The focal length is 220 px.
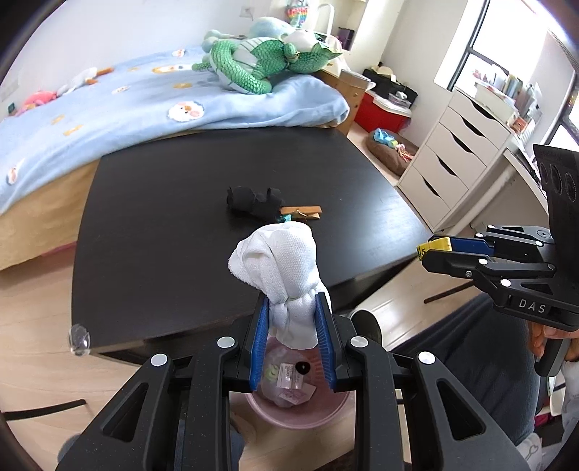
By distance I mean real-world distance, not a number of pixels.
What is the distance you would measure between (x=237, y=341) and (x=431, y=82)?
75.35 inches

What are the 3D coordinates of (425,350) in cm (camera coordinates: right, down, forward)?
(22.8, 18.0, 30.2)

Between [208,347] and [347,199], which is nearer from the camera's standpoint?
[208,347]

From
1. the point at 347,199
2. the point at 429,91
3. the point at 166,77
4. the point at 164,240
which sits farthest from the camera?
the point at 429,91

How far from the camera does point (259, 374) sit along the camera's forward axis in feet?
0.248

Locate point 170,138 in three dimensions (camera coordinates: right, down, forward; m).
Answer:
(-0.256, -0.224, 0.379)

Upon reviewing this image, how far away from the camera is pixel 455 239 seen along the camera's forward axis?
0.145m

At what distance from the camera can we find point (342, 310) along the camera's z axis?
2.090ft

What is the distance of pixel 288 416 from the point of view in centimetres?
37.1

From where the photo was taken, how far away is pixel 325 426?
17.92 inches

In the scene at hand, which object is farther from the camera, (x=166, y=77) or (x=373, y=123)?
(x=373, y=123)

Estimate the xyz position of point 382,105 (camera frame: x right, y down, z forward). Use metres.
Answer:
(0.634, -0.983, 1.252)

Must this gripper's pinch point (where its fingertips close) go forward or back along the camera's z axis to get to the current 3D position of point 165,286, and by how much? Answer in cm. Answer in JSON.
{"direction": "forward", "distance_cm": 9.1}

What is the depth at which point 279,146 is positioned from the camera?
42.3cm

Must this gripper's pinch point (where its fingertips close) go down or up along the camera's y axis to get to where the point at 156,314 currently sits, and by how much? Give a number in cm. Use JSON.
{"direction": "down", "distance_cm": 4.0}

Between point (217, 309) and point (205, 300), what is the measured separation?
1.7cm

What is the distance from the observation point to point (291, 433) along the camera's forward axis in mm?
431

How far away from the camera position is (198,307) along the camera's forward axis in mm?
219

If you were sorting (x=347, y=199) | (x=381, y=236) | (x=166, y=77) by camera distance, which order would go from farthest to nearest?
(x=166, y=77), (x=347, y=199), (x=381, y=236)

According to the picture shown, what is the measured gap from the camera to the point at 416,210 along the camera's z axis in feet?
3.505

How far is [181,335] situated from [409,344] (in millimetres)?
401

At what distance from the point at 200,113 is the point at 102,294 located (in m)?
0.400

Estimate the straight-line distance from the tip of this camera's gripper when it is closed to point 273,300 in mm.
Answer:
28

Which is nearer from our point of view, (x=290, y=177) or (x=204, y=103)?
(x=290, y=177)

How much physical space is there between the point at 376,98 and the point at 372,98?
4.5 centimetres

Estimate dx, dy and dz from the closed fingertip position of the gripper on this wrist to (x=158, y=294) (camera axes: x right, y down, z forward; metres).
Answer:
(-0.150, 0.020, 0.084)

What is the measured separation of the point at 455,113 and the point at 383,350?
3.671 feet
